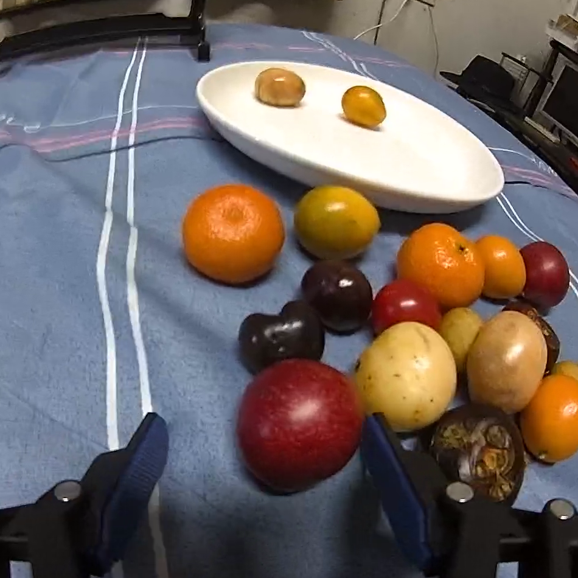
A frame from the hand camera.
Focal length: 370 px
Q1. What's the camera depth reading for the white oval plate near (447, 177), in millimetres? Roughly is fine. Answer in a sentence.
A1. Relative to the camera, the white oval plate near (447, 177) sits at a depth of 269mm.

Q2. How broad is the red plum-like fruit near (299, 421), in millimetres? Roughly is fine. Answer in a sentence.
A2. The real-world width of the red plum-like fruit near (299, 421) is close to 37mm.

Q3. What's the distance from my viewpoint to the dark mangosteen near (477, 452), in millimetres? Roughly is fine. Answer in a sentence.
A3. The depth of the dark mangosteen near (477, 452) is 108mm.

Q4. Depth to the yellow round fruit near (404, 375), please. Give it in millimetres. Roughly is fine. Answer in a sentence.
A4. The depth at the yellow round fruit near (404, 375) is 113mm.

